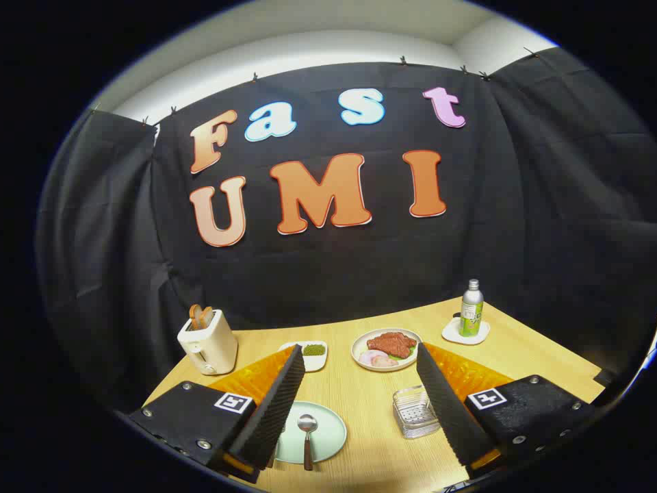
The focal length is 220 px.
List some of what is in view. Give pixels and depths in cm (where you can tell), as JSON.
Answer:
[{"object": "light wooden table", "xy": [367, 411], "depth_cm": 33.6}, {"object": "white coaster", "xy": [452, 333], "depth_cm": 53.8}, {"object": "wire cutlery holder", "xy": [415, 411]}, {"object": "white toaster", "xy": [208, 341], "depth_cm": 49.4}, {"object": "pale green plate", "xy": [326, 433]}]

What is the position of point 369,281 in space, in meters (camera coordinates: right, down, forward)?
(0.157, 0.152, 0.839)

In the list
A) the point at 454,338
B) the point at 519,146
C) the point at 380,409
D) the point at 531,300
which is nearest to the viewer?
the point at 380,409

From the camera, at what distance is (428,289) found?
0.825 metres

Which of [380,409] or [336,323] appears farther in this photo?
[336,323]

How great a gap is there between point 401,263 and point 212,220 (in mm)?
804

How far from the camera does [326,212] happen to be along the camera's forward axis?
81.7 centimetres

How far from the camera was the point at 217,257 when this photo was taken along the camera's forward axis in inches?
34.83

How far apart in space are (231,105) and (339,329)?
1229mm

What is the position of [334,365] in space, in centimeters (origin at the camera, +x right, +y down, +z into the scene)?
(0.5, 36.9, 53.1)

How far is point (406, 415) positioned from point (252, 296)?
78.3cm

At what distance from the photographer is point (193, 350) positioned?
0.468m

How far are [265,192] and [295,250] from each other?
290 mm

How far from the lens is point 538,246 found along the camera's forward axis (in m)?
0.666

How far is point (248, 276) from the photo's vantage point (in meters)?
0.883

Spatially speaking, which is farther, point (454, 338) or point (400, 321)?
point (400, 321)

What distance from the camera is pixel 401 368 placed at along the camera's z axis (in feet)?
1.500

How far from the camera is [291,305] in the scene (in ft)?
2.891
